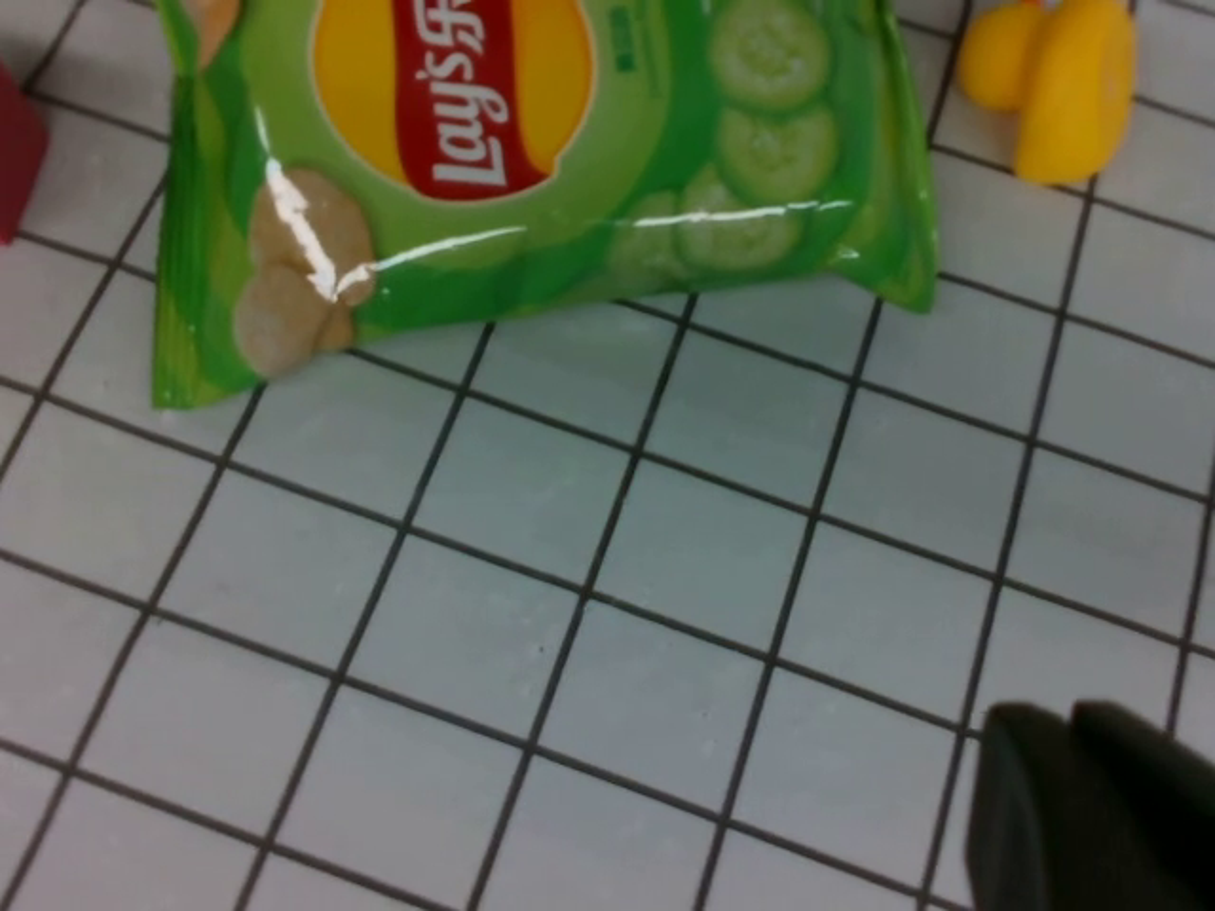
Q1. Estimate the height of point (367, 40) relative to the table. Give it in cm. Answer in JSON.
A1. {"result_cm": 5.8}

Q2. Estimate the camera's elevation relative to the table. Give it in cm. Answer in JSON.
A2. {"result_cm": 27.8}

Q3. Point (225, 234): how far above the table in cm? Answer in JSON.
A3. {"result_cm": 3.3}

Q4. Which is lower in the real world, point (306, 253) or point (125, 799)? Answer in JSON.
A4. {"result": "point (125, 799)"}

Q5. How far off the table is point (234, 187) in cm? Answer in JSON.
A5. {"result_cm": 4.2}

